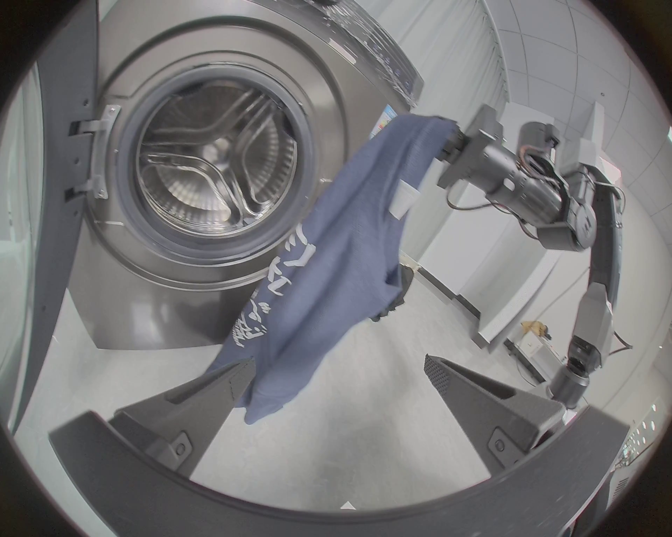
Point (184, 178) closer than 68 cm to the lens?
Yes.

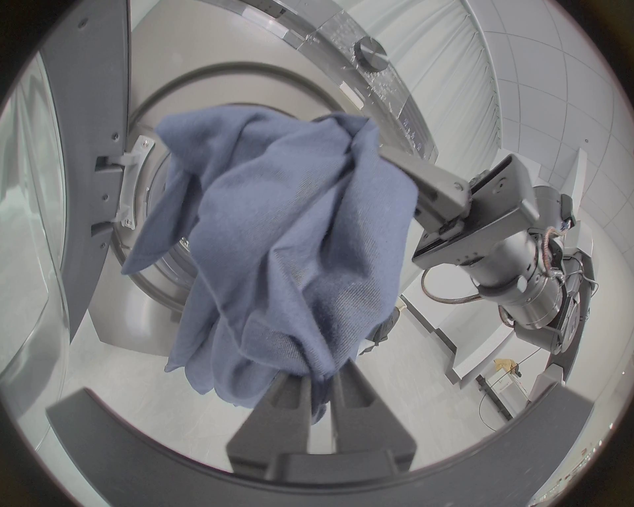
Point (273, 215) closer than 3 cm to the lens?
No.

